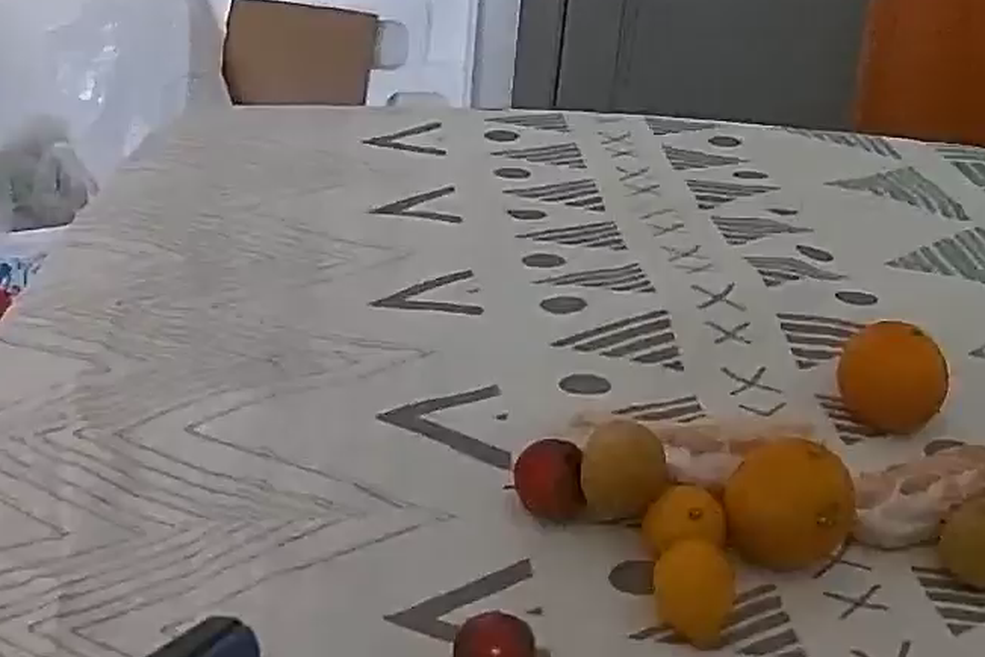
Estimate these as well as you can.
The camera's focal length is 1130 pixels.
- Which half of the frame is the better place to drop a tool that must not touch the orange at <894, 377>, left or right?
a. left
b. right
- a.
- Imagine looking back at the camera from the far side of the scene. Would the small red fruit at <551, 467> be on your right or left compared to the orange at <894, 377>?
a. left
b. right
- b.
- To slide the small red fruit at <551, 467> away from the yellow fruit at <786, 500>, which way should I push it, left or right, from the camera's view?
a. right
b. left
- b.
